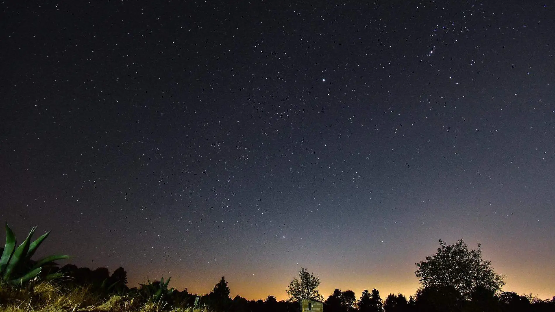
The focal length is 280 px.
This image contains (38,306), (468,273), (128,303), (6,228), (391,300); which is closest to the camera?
(38,306)

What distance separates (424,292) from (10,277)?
43876 millimetres

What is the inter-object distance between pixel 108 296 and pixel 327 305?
63006 millimetres

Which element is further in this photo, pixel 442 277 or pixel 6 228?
pixel 442 277

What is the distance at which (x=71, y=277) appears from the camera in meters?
5.96

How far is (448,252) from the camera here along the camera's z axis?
1282 inches

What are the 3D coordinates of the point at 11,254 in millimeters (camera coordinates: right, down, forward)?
(-4338, 1603, 4551)

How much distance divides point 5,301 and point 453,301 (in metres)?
37.7

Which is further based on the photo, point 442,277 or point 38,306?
point 442,277

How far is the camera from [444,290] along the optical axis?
31.1 metres

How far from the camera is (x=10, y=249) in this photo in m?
4.50

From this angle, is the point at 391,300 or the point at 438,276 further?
the point at 391,300

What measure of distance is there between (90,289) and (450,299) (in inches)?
1401

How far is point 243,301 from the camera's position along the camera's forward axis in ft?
91.5

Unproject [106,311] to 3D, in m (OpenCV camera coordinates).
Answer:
(-2.90, 2.63, 4.72)

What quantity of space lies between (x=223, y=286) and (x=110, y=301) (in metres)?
31.3

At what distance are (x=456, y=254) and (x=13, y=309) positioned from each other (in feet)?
126

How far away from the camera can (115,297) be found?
567 centimetres

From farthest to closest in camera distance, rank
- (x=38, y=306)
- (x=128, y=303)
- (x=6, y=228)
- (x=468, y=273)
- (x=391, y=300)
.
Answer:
(x=391, y=300)
(x=468, y=273)
(x=128, y=303)
(x=6, y=228)
(x=38, y=306)

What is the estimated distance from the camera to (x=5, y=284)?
4.04 m

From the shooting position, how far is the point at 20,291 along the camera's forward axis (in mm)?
3906

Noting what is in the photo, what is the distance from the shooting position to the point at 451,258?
32.0 m

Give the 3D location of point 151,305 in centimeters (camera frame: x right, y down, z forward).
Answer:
(-276, 328, 612)
